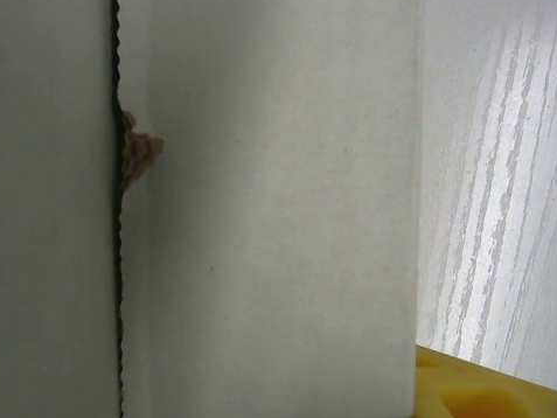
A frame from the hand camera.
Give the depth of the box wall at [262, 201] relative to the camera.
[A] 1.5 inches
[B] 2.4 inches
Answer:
B
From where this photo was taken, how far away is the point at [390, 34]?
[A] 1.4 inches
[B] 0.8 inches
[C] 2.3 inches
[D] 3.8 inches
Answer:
C
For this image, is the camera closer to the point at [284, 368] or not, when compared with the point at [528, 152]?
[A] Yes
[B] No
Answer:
A
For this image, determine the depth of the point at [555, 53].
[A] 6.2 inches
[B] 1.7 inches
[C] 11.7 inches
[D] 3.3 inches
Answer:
A
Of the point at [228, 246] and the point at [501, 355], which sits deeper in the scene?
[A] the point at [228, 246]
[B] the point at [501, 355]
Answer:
B
